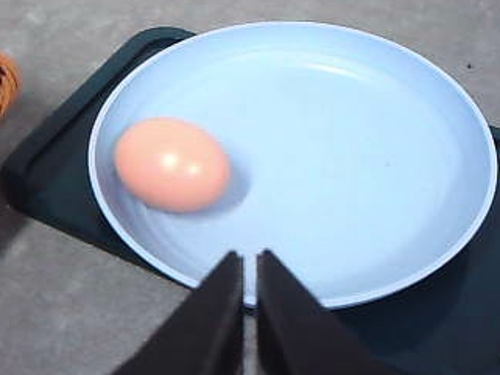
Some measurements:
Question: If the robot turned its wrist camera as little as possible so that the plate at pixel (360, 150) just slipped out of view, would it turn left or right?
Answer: Left

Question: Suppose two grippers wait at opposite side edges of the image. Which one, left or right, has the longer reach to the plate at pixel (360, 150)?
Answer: Left

